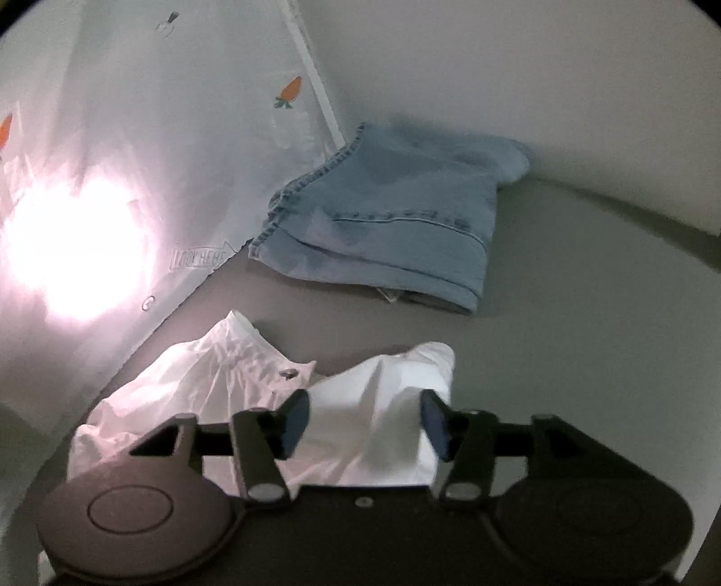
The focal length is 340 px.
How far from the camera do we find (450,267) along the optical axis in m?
0.294

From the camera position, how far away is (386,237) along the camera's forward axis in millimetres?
323

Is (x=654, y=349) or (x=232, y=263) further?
(x=232, y=263)

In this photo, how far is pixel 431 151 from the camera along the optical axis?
42.7 cm

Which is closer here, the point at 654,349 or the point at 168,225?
the point at 654,349

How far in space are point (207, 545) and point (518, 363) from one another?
0.264 meters

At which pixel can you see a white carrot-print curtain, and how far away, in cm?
[158, 135], 37.2 cm

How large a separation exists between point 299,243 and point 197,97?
11.80 inches

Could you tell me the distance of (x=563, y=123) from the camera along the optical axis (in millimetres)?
337

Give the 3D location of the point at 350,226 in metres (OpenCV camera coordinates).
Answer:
(-0.021, -0.095, 0.363)

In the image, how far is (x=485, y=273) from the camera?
1.024ft

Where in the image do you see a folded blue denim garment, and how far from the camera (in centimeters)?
(392, 244), 31.8 centimeters

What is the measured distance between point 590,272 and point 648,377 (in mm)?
127

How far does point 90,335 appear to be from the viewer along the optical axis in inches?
15.26

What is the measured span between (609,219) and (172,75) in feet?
2.066

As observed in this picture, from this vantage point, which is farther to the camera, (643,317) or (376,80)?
(376,80)

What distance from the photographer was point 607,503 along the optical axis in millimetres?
44

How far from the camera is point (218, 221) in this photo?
0.510m

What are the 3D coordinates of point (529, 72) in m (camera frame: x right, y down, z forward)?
(0.203, -0.305, 0.313)
